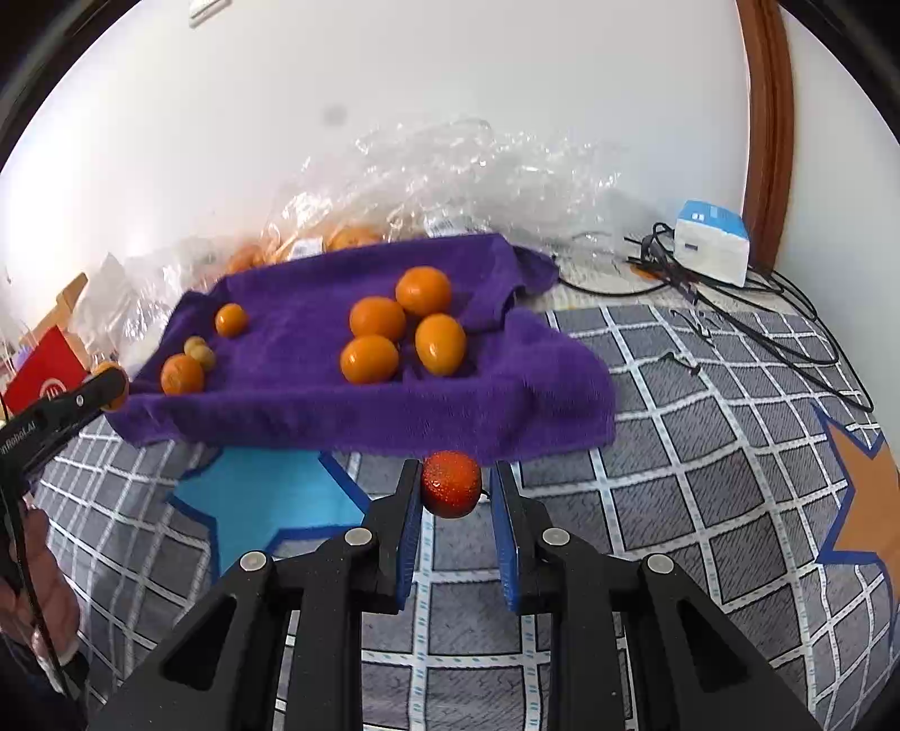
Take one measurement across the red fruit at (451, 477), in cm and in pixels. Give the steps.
Actual size ≈ 2.2 cm
Opposite edges: (451, 451), (451, 518)
Size in the image = 518 − 451 = 67 px
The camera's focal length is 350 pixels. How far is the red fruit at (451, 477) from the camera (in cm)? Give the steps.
Distance = focal length × actual size ÷ size in the image = 350 × 2.2 ÷ 67 = 11.5 cm
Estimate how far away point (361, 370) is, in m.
0.200
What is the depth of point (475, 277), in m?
0.292
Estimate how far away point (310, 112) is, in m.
0.334
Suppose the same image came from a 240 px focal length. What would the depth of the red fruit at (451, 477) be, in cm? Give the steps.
Distance = focal length × actual size ÷ size in the image = 240 × 2.2 ÷ 67 = 7.9 cm
